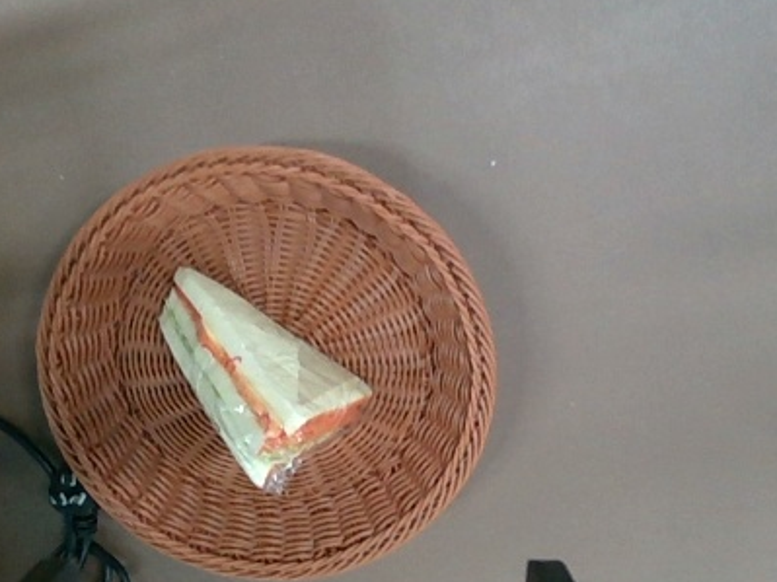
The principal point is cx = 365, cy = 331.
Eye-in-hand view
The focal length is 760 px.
Q: Give the triangular white-bread sandwich's coordinates in the camera frame, in mm, with axes x right, y down, z forward.
A: (-50, 37, 420)
